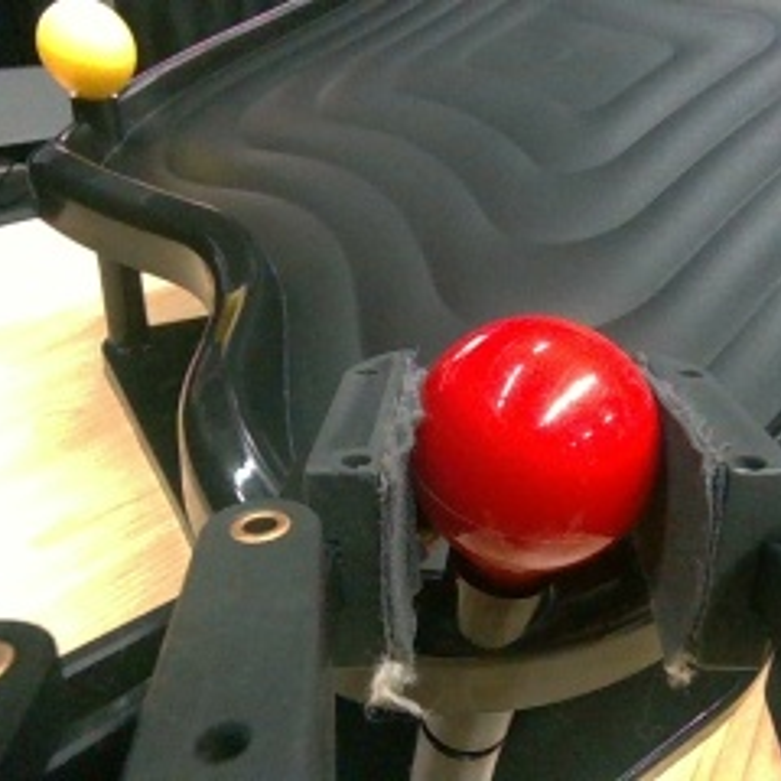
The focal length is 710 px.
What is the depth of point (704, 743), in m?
0.20
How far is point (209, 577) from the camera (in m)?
0.07
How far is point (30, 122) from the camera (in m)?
1.55
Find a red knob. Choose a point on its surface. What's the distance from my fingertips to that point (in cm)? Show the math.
Where the fingertips would meet: pixel (520, 431), depth: about 11.2 cm
Red knob: pixel (535, 440), depth: about 8.2 cm
Ahead = object depth - fingertip depth = 8.2 - 11.2 = -3.0 cm
Right of the fingertips: about -0.1 cm
Down from the fingertips: about -0.1 cm
Straight-line distance = sqrt(ahead^2 + right^2 + down^2) = sqrt((-3.0)^2 + (-0.1)^2 + (-0.1)^2) = 3.0 cm
